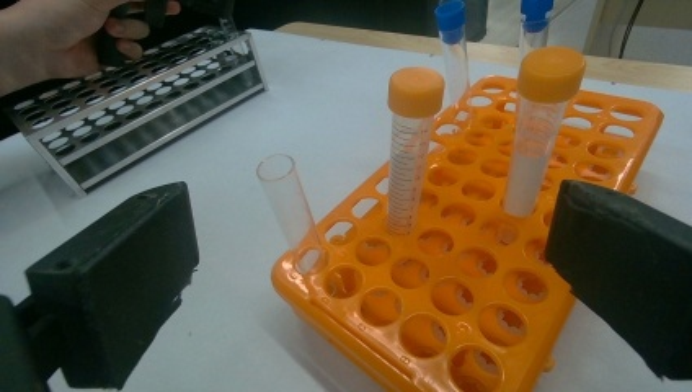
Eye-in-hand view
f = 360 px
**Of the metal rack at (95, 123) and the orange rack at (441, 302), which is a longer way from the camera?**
the metal rack

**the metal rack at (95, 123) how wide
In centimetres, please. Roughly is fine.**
10 cm

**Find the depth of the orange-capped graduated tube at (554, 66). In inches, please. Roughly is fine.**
5 in

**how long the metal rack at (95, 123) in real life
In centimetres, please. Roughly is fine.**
24 cm

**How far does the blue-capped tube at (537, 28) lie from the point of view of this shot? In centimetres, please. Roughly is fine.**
19 cm

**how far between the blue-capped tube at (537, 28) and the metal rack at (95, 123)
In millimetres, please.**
398 mm

